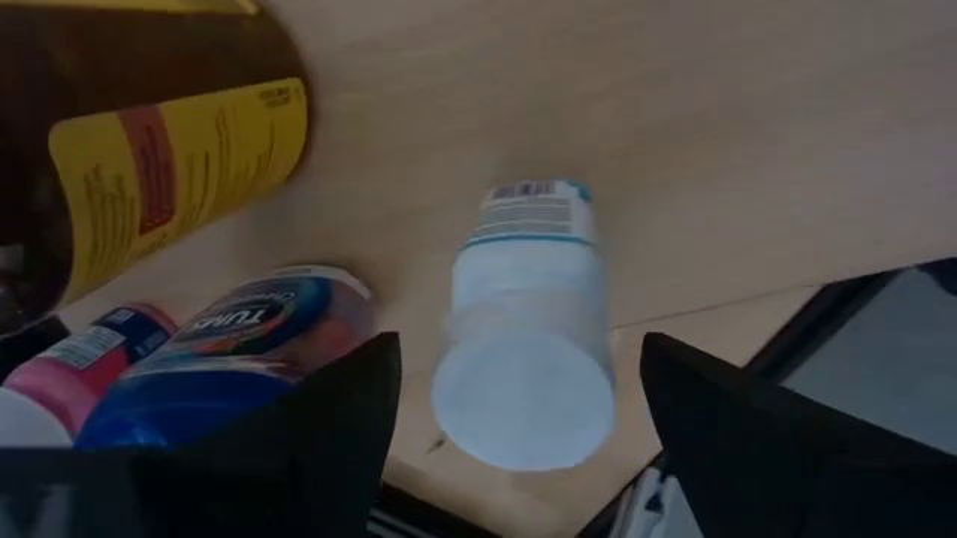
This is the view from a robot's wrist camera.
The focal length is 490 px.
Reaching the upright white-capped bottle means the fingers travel 0.2 cm left, 0.9 cm up and 1.3 cm back.
